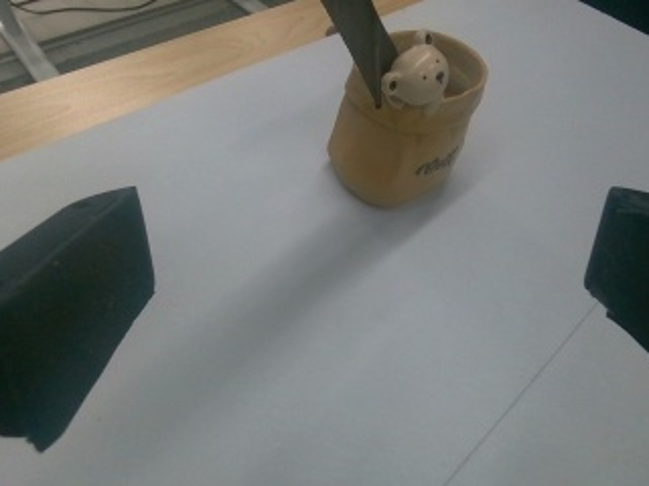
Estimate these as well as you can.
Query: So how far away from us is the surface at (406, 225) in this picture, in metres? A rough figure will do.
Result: About 0.27 metres.
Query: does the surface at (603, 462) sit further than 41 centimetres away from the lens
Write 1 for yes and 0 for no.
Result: 0
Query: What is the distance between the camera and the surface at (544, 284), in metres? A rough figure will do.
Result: About 0.25 metres.
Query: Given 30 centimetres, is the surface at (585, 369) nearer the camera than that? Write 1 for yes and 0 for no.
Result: 1
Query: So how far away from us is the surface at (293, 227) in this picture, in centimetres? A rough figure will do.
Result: About 26 centimetres.
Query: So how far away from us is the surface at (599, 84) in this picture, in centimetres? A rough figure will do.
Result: About 39 centimetres.
